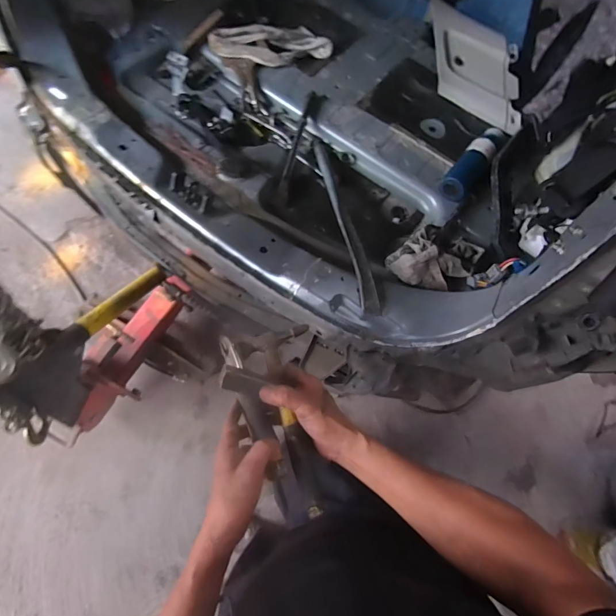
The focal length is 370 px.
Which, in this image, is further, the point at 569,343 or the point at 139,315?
the point at 139,315

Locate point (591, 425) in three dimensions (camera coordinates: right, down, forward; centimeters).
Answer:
(110.0, 45.7, 147.6)

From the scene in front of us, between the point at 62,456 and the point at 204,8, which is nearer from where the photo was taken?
the point at 204,8

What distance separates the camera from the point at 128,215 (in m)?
0.823

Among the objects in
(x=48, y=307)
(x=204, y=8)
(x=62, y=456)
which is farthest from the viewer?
(x=48, y=307)

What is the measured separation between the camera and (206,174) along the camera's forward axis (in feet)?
2.633

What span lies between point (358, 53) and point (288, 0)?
0.276 meters

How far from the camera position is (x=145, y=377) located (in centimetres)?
132.0

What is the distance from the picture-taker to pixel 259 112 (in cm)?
95.6

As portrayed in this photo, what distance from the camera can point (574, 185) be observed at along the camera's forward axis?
1.766 feet

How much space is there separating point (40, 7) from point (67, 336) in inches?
30.14

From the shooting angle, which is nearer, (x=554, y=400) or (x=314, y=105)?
(x=314, y=105)

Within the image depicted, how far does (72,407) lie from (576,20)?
170.0 cm

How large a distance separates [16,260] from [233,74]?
1189mm

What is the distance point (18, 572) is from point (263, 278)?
50.56 inches

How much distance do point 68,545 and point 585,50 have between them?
6.657ft

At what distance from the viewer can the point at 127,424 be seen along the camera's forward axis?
50.92 inches

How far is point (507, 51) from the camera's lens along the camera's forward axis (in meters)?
1.001

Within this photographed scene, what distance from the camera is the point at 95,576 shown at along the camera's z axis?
3.778 ft

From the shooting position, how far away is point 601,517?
4.759 feet

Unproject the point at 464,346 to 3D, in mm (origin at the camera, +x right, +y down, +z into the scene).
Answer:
(262, 64, 630)

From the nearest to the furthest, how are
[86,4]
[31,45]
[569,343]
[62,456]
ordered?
[569,343]
[31,45]
[86,4]
[62,456]

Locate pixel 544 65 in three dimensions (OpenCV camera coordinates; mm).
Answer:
(624, -644, 985)
